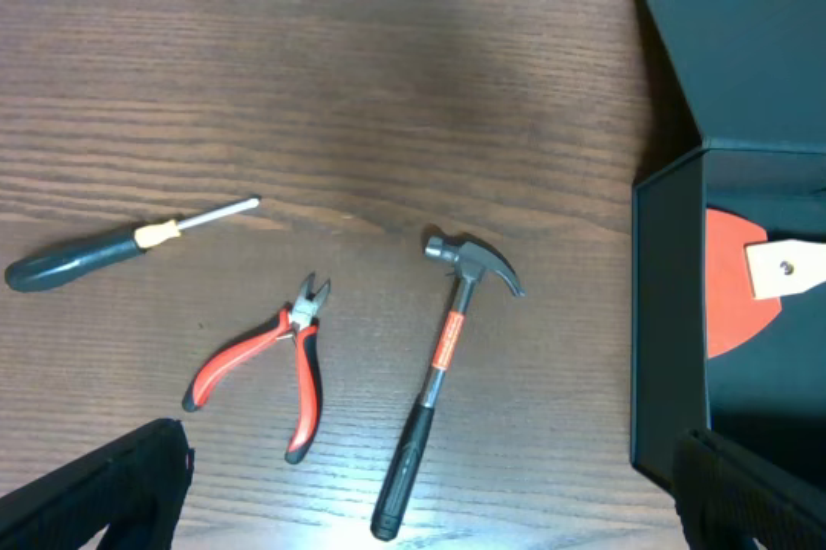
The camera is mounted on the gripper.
<question>closer to the fingers: the hammer or the screwdriver</question>
<answer>The hammer.</answer>
<question>what sideways move puts the gripper in line with the red-handled pliers?</question>
<answer>8.5 cm left.</answer>
<question>Along the approach direction, how far is the red-handled pliers past the fingertips?</question>
<answer>~18.7 cm.</answer>
